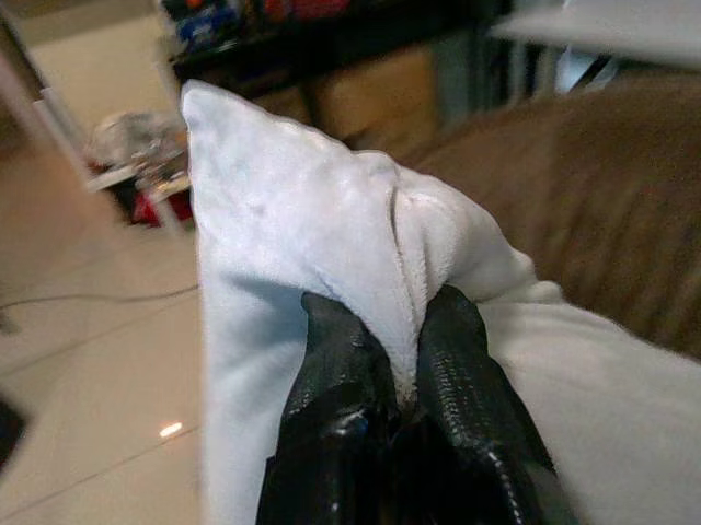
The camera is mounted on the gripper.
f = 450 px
How much more distant than the spot at (369,346) is the spot at (582,450)? (in centimetres)
2.3 cm
Please estimate how far the spot at (636,492) lies from the fabric at pixel (317,220). (in centimetres)
8.3 cm
How far away does the spot at (277,258) sit from the point where this was shot? (in centimetres)
10.0 cm
